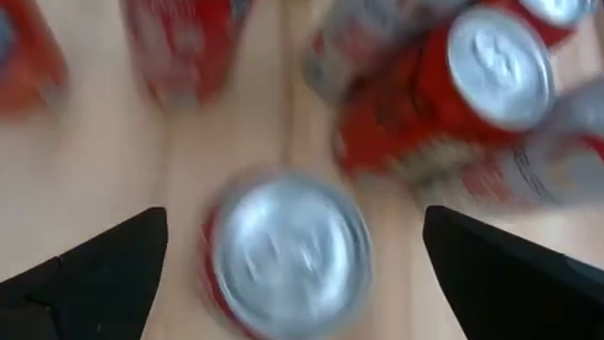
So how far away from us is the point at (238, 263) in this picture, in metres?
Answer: 0.135
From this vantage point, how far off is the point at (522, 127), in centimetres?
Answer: 18.3
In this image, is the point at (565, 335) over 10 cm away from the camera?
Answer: No.
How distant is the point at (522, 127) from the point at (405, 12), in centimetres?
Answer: 7.4
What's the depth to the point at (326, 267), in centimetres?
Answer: 14.3
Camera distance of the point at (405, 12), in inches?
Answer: 7.6
